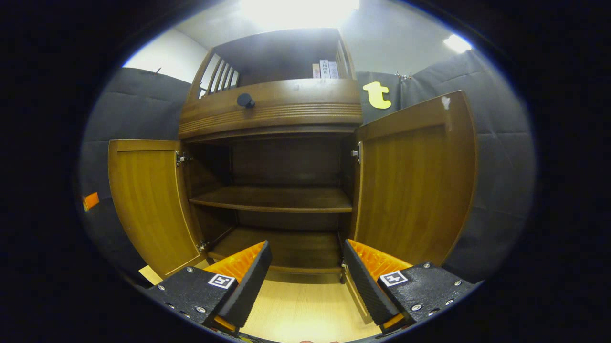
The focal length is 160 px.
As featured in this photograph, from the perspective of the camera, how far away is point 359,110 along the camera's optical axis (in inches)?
11.99

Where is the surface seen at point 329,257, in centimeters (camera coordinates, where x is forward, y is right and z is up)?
(48.8, 8.5, -34.3)

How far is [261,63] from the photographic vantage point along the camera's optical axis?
549 mm

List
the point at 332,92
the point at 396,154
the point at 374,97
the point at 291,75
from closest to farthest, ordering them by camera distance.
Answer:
the point at 396,154
the point at 332,92
the point at 291,75
the point at 374,97

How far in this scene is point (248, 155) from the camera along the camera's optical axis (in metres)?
0.680

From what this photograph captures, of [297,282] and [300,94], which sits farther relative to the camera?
[297,282]

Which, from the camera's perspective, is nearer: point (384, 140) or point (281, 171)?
point (384, 140)

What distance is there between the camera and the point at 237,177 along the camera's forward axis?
0.690 meters

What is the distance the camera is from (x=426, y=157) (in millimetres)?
116

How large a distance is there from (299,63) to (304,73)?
82mm

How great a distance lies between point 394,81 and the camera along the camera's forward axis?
0.835 meters

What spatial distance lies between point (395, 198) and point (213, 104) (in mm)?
476

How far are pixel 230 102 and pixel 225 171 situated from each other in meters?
0.407

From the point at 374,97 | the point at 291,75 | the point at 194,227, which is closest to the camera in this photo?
the point at 194,227

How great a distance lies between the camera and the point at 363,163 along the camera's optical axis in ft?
0.993

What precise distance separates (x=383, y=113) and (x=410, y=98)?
259 mm

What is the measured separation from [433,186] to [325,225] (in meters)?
0.679

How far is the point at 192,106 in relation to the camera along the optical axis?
0.321 metres

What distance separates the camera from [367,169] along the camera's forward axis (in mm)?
283

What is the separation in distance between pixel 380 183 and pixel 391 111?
94.2cm

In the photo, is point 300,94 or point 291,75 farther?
point 291,75

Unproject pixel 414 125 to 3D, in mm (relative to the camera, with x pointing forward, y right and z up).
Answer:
(123, 113, 60)

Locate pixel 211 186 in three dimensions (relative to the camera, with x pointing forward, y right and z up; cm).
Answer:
(52.2, -37.8, -5.1)
